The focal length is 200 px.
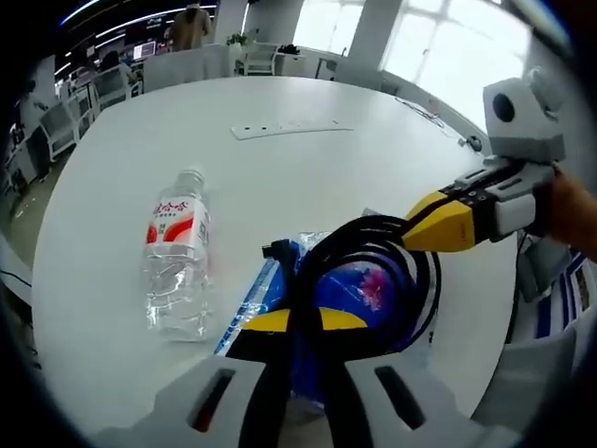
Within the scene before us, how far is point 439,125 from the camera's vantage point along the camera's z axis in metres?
0.98

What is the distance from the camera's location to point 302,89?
2.072ft

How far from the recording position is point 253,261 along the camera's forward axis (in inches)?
7.34

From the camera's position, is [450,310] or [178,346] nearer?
[178,346]

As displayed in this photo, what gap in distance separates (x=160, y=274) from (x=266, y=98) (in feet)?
1.82

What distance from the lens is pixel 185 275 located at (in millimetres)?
121

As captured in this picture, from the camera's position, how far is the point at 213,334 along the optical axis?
0.447ft

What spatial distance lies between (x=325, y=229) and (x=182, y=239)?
0.15 m

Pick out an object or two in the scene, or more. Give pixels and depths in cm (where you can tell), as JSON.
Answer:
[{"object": "white table", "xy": [310, 175], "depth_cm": 28.7}, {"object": "clear water bottle", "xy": [176, 266]}, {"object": "white power strip", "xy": [292, 131], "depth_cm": 37.2}, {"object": "blue-and-white plastic packet", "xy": [353, 295], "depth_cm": 13.4}, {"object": "coiled black cable", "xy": [371, 244]}]

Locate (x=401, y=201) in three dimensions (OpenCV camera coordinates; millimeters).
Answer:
(170, -37, 297)

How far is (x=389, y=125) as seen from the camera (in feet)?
1.85

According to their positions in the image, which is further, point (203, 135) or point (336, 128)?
point (336, 128)

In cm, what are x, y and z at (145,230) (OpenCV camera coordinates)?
(-17.5, 0.8, 17.8)

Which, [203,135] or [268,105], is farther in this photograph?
[268,105]

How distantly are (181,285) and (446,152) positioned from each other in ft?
2.87

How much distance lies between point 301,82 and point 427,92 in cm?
197.4

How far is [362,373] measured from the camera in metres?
0.05

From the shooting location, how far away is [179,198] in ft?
0.49
